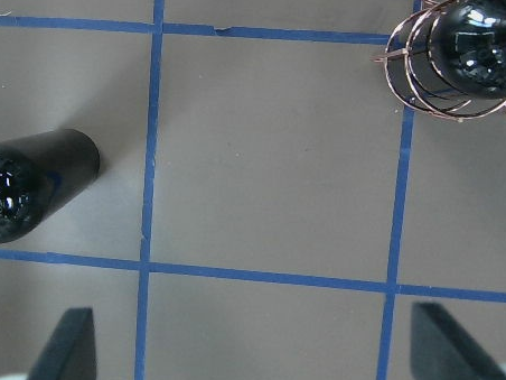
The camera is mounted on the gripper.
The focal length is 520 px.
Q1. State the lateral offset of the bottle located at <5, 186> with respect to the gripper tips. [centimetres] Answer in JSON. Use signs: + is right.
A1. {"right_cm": -15.2}

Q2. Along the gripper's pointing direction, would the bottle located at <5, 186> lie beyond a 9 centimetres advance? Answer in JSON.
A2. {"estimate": true}

